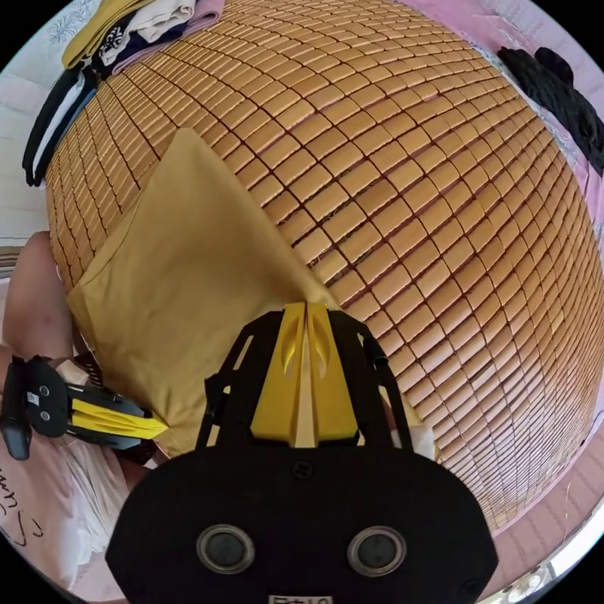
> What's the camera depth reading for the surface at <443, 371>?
about 18.1 cm
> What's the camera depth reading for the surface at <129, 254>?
about 19.0 cm
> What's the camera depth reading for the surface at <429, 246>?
about 16.8 cm
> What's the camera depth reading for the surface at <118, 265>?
about 19.4 cm
